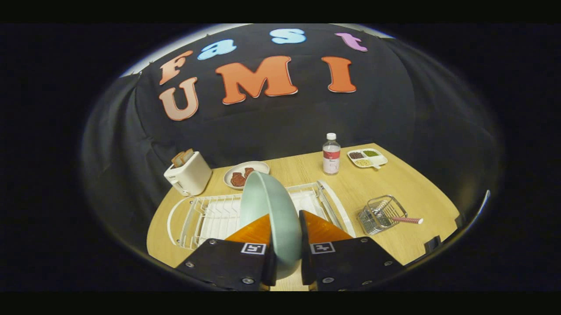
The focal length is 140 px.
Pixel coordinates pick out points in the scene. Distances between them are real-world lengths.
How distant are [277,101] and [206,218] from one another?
0.593 m

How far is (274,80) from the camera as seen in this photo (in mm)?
519

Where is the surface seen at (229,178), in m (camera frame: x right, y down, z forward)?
(-0.231, 0.076, 0.582)

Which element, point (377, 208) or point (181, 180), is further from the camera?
point (181, 180)

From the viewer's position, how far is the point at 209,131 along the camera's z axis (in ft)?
2.062

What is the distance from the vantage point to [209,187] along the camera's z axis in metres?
0.547

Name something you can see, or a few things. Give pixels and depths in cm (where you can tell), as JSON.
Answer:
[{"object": "dish rack", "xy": [197, 218], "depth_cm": 37.9}, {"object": "divided tray", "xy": [367, 158], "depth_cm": 53.1}, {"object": "spoon", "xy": [405, 220]}, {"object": "plate", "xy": [283, 217], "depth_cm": 9.9}, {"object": "bottle", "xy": [331, 154], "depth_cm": 45.6}]

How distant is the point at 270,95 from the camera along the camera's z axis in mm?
554

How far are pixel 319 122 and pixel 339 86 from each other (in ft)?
0.768

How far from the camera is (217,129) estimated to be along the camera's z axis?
62.7 centimetres

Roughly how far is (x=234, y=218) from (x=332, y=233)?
0.361 m

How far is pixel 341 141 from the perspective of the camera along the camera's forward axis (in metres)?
0.703

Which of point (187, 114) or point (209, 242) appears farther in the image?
point (187, 114)

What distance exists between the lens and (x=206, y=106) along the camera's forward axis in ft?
1.823

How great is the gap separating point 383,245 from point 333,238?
0.289 metres

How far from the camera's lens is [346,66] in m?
0.479

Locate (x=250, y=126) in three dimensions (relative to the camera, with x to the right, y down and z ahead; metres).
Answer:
(-0.153, -0.195, 0.634)
